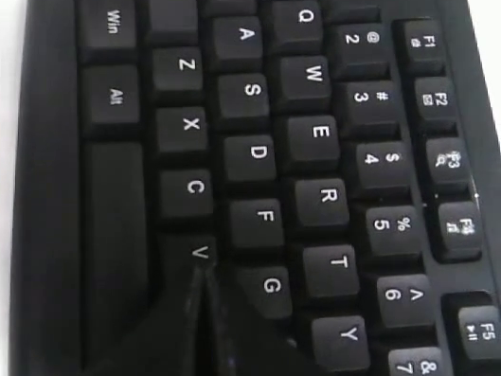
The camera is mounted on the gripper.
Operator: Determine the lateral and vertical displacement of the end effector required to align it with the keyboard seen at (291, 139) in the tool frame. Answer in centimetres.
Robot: 2.6cm right and 4.1cm up
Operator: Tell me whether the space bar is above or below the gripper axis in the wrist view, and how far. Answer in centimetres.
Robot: 1.9cm up
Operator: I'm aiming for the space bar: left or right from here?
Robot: Left
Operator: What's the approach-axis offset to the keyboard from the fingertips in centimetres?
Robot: 3.1cm
